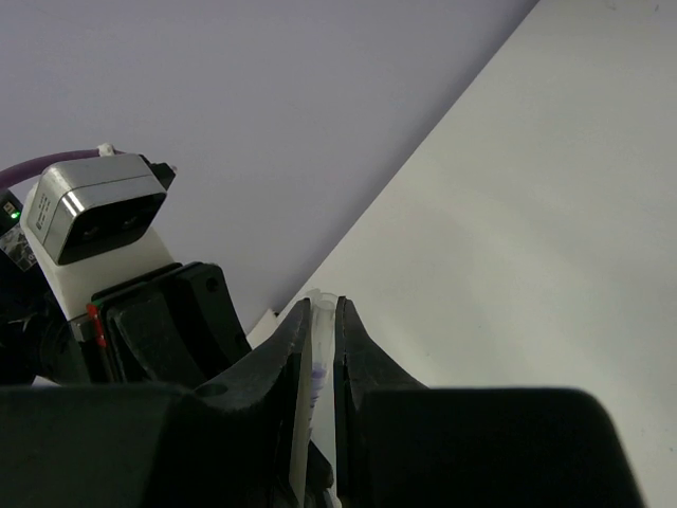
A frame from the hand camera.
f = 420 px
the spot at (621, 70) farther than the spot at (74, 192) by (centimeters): 23.7
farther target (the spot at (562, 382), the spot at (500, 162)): spot at (500, 162)
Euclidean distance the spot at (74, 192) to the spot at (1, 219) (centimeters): 8.3
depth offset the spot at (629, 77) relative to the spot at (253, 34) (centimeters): -11.1
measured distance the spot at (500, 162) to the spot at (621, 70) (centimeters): 13.3
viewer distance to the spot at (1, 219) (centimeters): 20.4
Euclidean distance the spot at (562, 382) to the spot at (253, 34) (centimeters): 48.1
